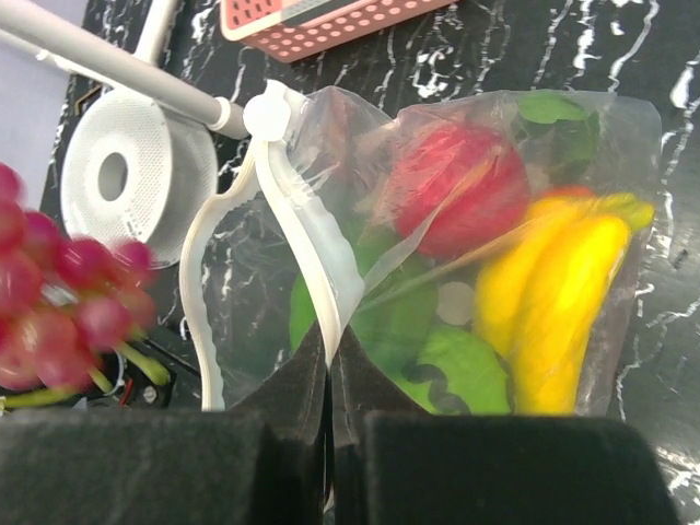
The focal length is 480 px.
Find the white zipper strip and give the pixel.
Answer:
[308, 235]

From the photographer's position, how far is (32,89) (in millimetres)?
685

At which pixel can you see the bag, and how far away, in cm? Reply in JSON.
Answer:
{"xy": [571, 142], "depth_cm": 35.1}

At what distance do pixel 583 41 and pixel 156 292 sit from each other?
500 millimetres

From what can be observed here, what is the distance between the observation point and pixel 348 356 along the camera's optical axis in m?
0.111

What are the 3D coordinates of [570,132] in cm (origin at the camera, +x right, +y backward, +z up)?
(16.1, -35.1, 9.5)

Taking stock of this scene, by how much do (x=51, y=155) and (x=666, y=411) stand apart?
817 millimetres

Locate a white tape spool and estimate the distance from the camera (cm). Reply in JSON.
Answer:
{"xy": [123, 175], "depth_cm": 51.3}

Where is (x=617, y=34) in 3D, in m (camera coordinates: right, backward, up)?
(0.191, -0.343, 0.163)

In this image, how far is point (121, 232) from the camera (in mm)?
498

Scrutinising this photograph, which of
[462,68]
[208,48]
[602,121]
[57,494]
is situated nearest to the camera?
[57,494]

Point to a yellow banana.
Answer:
[555, 317]

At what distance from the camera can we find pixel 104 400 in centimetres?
56.7

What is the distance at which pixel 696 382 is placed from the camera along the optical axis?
1.012 feet

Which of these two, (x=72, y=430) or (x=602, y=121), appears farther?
(x=602, y=121)

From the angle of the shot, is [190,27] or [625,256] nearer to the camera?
[625,256]

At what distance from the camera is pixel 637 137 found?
33.2cm

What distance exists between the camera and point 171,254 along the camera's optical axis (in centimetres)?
53.9

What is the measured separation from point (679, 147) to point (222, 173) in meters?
0.416

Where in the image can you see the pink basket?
(330, 22)

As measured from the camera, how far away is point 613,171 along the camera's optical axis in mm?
334

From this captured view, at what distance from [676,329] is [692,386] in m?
0.037

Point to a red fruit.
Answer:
[445, 186]
